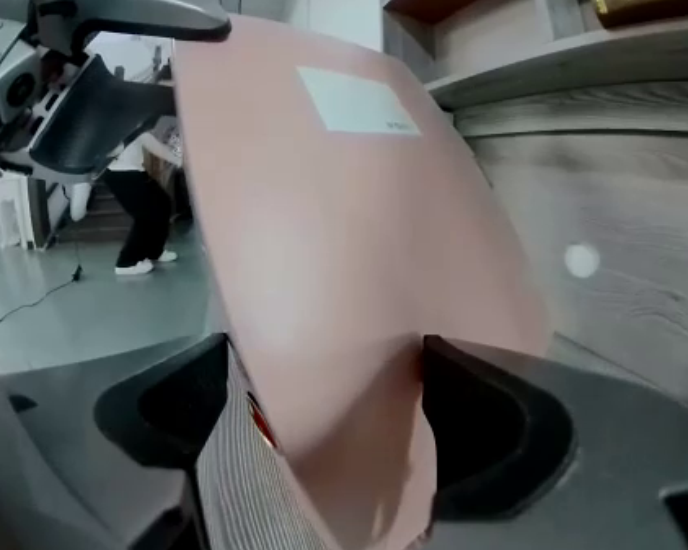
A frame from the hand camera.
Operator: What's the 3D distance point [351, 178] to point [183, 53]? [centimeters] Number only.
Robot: 10.9
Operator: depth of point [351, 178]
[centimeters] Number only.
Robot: 9.9
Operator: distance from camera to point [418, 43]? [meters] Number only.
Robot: 0.352
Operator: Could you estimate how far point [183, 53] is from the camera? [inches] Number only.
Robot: 3.0
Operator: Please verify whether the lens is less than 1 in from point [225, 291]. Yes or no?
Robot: no
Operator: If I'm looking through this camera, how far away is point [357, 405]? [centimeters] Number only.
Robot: 8.2
